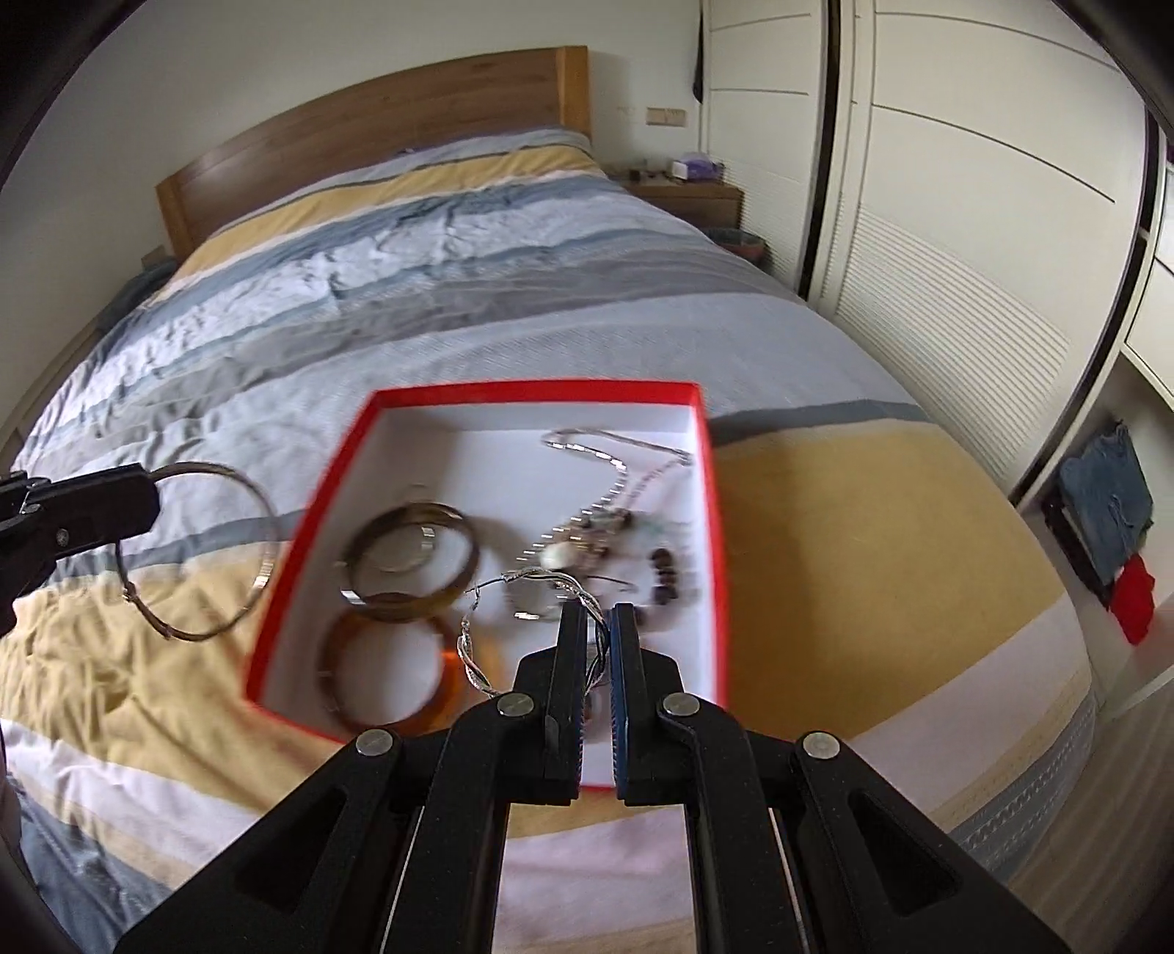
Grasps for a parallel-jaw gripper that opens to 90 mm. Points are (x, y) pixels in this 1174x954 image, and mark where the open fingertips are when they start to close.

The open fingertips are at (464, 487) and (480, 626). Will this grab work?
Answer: No

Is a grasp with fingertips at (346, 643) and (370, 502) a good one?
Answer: No

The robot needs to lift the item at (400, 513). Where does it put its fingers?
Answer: [[404, 641], [409, 498]]

